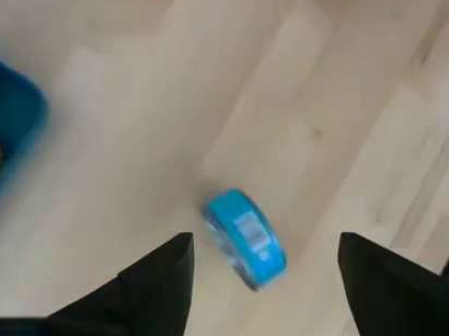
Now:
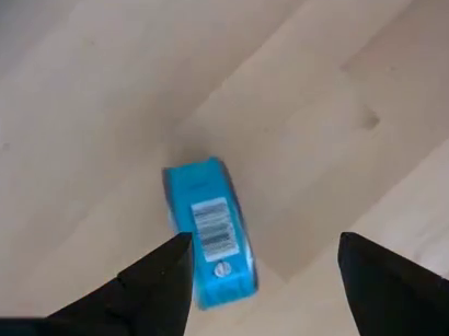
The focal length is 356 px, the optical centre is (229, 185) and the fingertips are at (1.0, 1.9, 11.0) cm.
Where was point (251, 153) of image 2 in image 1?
[250, 178]
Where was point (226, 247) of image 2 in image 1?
[263, 240]
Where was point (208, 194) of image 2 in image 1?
[240, 212]
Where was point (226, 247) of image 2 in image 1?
[263, 240]
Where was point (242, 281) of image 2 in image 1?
[276, 259]
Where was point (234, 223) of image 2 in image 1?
[261, 222]
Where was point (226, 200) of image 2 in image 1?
[252, 212]
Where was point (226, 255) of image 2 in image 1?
[263, 245]
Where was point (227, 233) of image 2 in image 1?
[261, 231]
